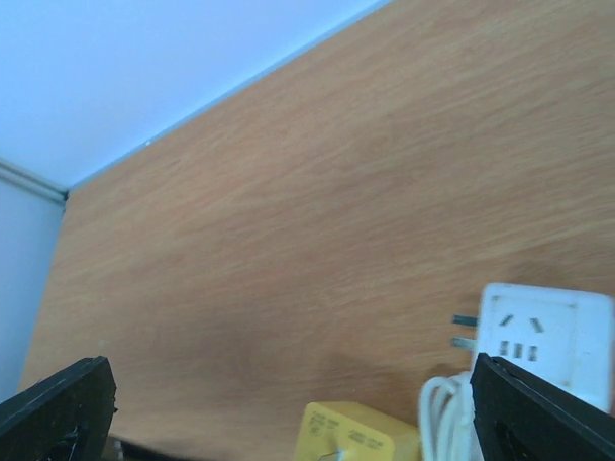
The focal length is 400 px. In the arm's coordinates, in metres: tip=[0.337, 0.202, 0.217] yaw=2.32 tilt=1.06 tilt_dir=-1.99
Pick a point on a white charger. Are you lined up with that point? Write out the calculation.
White charger: pixel (550, 331)
Going straight down, the gripper lands at: (482, 422)
Offset right in the picture ≈ 0.052 m
Offset up in the picture ≈ 0.037 m
Picture right, in the arm's axes = (cos(yaw), sin(yaw)) = (cos(2.32), sin(2.32)) = (-0.681, 0.732)
Picture up, in the arm's axes = (-sin(yaw), cos(yaw)) = (-0.732, -0.681)
Move = offset right · picture right + offset up · picture up = 0.052 · (-0.681, 0.732) + 0.037 · (-0.732, -0.681) = (-0.062, 0.013) m
Target = tip + move = (0.337, 0.202) + (-0.062, 0.013) = (0.275, 0.215) m
Distance to move = √((-0.062)² + 0.013²) = 0.063 m
Lined up (within 0.02 m)? 0.063 ≥ 0.02, so no
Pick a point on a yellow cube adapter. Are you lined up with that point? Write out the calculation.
Yellow cube adapter: pixel (353, 445)
Going straight down, the gripper lands at: (482, 422)
Offset right in the picture ≈ -0.058 m
Offset up in the picture ≈ -0.013 m
Picture right, in the arm's axes = (cos(yaw), sin(yaw)) = (cos(2.32), sin(2.32)) = (-0.681, 0.732)
Picture up, in the arm's axes = (-sin(yaw), cos(yaw)) = (-0.732, -0.681)
Move = offset right · picture right + offset up · picture up = -0.058 · (-0.681, 0.732) + (-0.013) · (-0.732, -0.681) = (0.049, -0.034) m
Target = tip + move = (0.337, 0.202) + (0.049, -0.034) = (0.386, 0.168) m
Distance to move = √(0.049² + (-0.034)²) = 0.060 m
Lined up (within 0.02 m)? 0.060 ≥ 0.02, so no
